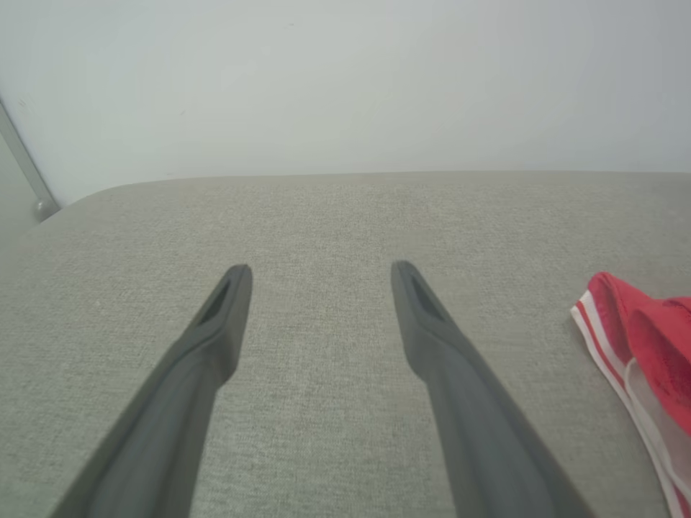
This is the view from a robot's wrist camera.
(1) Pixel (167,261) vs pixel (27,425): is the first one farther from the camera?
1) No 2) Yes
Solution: 2
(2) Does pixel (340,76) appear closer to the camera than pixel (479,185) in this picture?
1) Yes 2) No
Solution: 2
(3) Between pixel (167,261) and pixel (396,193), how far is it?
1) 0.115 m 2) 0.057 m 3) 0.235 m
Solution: 3
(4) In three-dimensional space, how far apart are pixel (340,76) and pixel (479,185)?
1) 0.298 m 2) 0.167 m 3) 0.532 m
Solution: 1
